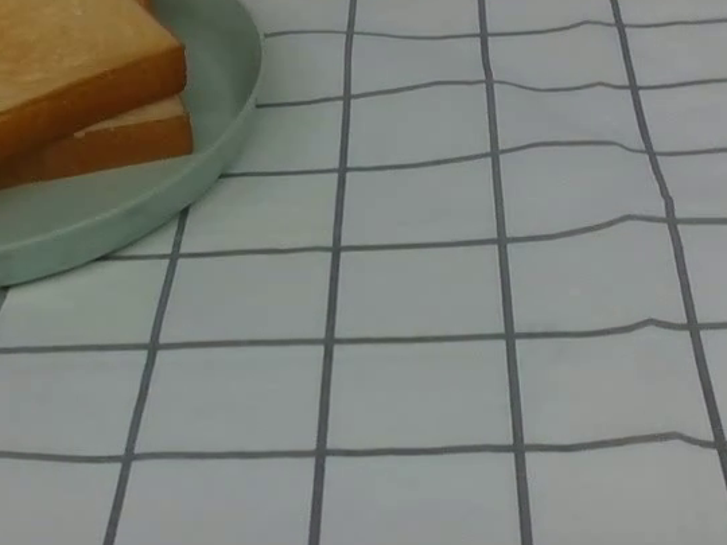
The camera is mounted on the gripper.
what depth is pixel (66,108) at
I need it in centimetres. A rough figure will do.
around 37 centimetres
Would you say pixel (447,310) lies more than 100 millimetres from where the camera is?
yes
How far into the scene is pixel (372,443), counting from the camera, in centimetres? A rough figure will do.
around 29 centimetres
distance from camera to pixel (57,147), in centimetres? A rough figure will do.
around 38 centimetres
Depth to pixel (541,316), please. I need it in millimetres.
around 323 millimetres
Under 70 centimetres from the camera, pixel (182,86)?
yes
